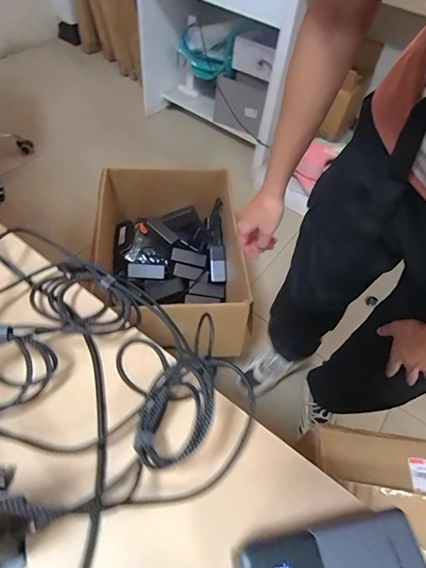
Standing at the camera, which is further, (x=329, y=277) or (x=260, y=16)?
(x=260, y=16)

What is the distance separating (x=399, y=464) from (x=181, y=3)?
1975 millimetres

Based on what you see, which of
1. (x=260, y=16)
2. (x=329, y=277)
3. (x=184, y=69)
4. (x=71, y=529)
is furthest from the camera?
(x=184, y=69)

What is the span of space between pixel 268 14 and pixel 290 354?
130.2 centimetres

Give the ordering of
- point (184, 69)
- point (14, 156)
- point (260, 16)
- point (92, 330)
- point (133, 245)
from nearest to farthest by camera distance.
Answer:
point (92, 330) → point (133, 245) → point (260, 16) → point (14, 156) → point (184, 69)

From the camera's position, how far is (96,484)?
0.310 metres

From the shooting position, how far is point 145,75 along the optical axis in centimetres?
184.2

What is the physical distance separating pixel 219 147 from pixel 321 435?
60.59 inches

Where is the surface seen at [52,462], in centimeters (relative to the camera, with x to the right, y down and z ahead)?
(-14.0, 15.5, 32.0)

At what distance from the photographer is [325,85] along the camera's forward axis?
0.474 meters

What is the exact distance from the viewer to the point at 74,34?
2348 mm

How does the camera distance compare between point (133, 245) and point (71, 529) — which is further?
point (133, 245)

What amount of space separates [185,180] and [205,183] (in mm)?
73

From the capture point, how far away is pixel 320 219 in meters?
0.619

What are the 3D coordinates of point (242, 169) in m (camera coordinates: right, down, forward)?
(0.148, -0.581, 1.865)

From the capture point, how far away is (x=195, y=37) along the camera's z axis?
1.666 metres

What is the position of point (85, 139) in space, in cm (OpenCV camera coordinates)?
(-67.4, -75.9, 193.9)

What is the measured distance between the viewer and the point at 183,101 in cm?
199.3

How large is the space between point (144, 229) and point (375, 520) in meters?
1.150

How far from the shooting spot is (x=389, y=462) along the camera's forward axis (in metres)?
0.675

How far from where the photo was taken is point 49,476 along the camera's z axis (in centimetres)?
31.4

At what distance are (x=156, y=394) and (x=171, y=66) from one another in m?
1.965

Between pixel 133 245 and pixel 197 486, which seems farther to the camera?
pixel 133 245
